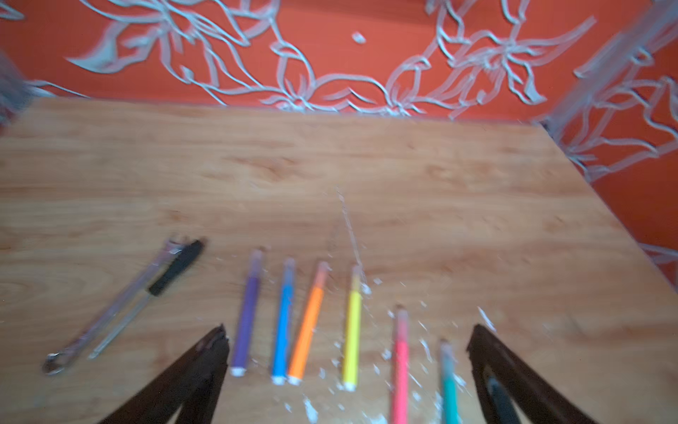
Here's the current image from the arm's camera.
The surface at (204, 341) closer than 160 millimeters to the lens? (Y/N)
Y.
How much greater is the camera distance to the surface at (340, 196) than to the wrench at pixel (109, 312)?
Around 142 millimeters.
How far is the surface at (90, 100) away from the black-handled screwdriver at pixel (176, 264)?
Around 397 millimeters.
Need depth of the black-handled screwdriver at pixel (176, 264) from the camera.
Around 299 millimeters.
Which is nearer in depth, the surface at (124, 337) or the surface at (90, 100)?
The surface at (124, 337).
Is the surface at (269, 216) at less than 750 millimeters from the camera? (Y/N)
Y.
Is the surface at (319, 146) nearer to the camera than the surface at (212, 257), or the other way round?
The surface at (212, 257).
